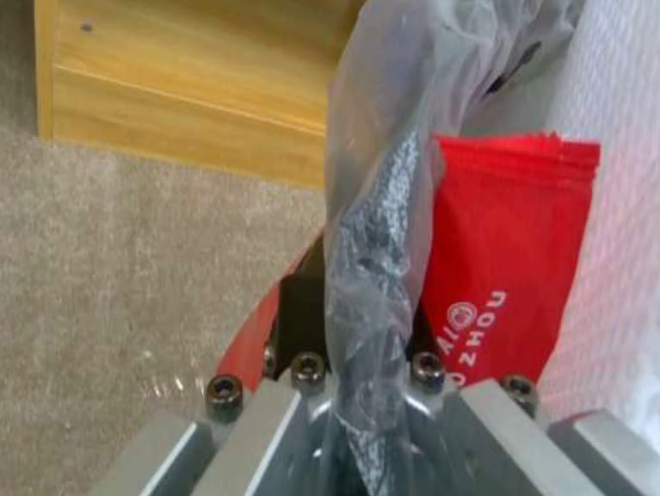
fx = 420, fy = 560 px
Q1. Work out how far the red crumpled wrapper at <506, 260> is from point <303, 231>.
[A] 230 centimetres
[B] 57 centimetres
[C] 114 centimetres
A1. [B] 57 centimetres

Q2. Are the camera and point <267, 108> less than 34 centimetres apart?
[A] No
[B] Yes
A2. [A] No

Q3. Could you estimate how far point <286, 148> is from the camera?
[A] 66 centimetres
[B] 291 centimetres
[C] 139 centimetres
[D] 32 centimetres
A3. [A] 66 centimetres

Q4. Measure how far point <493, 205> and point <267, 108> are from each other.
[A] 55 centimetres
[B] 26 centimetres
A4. [A] 55 centimetres

